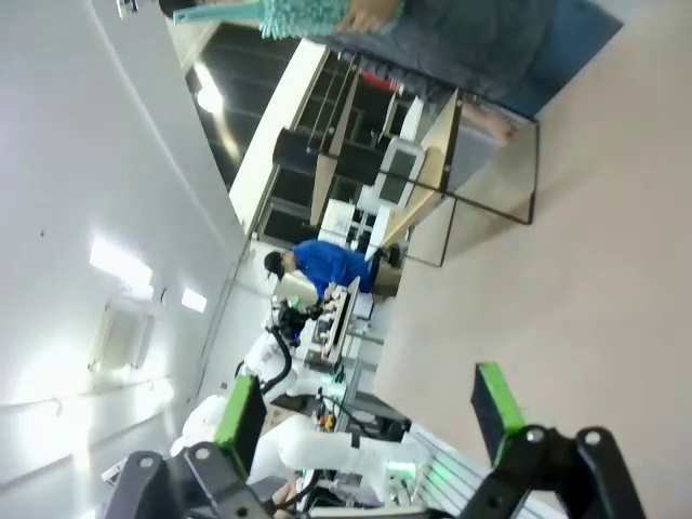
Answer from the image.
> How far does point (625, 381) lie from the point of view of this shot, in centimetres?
29.5 centimetres.
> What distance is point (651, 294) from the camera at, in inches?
11.4 inches.
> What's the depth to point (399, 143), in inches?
27.8 inches.
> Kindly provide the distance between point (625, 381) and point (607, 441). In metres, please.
0.304 metres.
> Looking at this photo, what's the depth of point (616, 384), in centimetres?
30.6 centimetres.
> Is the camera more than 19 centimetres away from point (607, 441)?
No.
